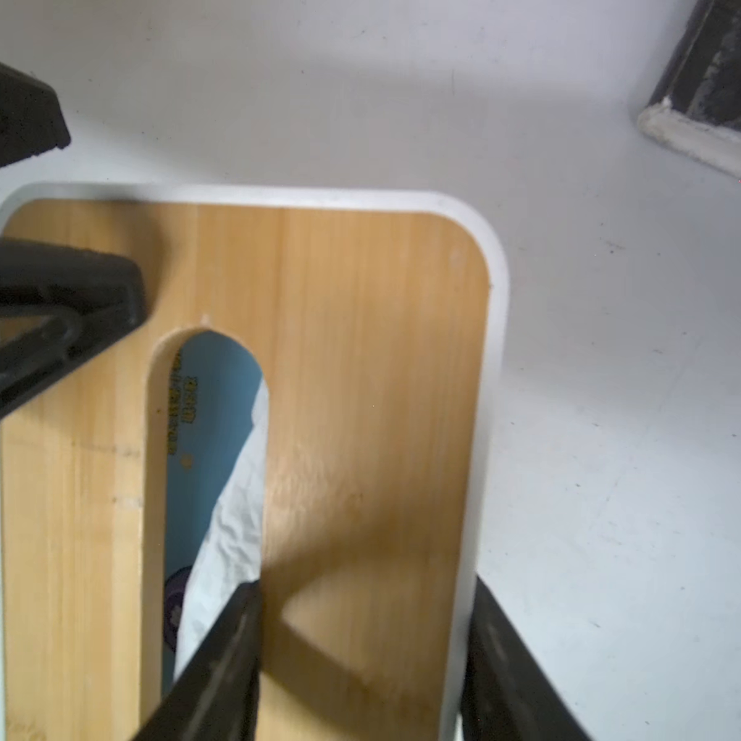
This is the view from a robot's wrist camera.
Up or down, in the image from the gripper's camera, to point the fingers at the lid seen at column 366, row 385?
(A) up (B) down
(A) up
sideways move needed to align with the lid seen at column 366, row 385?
Right by 2mm
